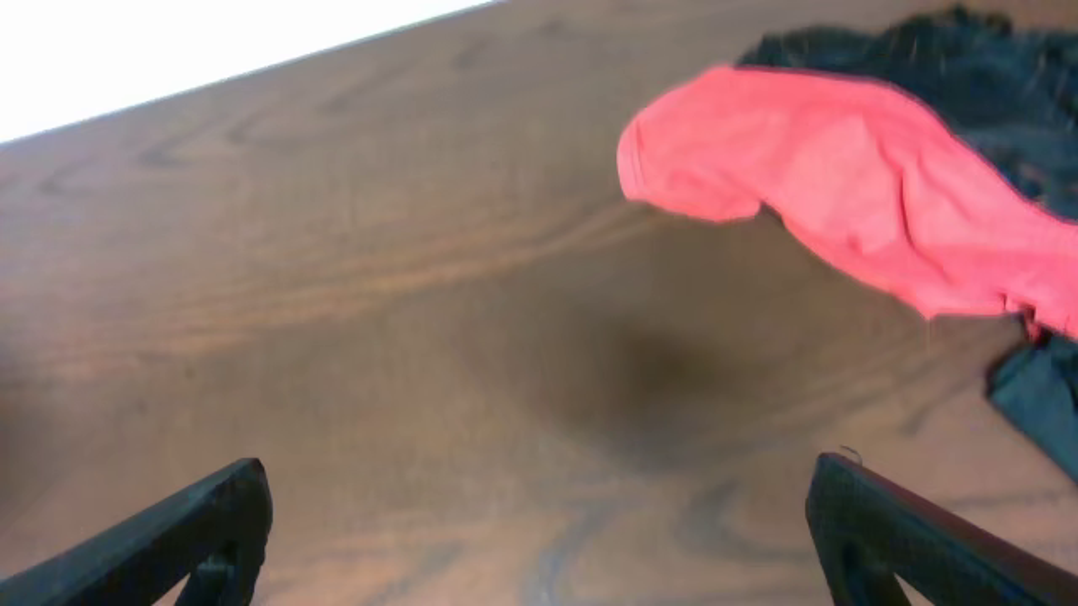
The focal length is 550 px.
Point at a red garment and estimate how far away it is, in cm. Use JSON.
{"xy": [826, 145], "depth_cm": 35.5}
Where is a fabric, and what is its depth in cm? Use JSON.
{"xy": [994, 76], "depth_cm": 35.0}
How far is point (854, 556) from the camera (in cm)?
8.3
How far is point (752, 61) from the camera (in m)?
0.440
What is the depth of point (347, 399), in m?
0.370
